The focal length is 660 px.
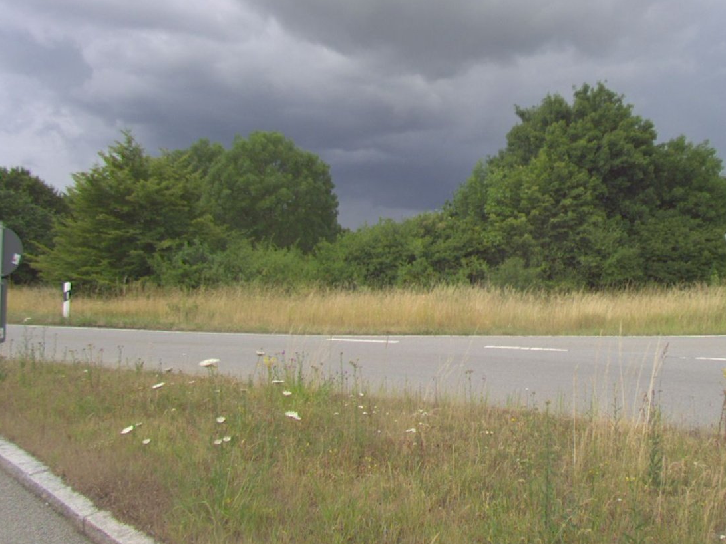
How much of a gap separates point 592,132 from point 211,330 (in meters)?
21.0

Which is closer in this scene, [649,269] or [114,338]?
[114,338]

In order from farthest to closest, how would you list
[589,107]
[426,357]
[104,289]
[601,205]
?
[589,107], [601,205], [104,289], [426,357]

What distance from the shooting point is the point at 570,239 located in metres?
26.3

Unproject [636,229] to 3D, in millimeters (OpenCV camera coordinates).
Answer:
(11866, -1791, 27726)

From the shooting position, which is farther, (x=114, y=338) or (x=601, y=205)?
(x=601, y=205)

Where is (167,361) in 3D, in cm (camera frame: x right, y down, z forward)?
(-286, 128, 1024)

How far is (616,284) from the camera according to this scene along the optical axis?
25.8 m

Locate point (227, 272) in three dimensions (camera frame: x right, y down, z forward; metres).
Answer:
(-5.28, 0.00, 26.99)

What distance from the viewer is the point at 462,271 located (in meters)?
26.5

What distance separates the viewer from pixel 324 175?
111 ft

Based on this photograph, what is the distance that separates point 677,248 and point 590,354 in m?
19.7

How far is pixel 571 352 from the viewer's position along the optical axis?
10.7 metres

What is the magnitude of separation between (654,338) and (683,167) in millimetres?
19326

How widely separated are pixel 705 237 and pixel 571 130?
747 centimetres

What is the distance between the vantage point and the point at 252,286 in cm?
2560

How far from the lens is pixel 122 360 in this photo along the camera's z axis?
34.1 ft

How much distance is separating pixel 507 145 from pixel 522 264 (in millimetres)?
11876

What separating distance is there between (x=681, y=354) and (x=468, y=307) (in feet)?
23.8

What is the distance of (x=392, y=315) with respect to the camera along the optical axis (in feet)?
56.0

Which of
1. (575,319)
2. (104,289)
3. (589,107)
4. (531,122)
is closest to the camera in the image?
(575,319)

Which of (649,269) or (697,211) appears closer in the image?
(649,269)

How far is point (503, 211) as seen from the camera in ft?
89.5
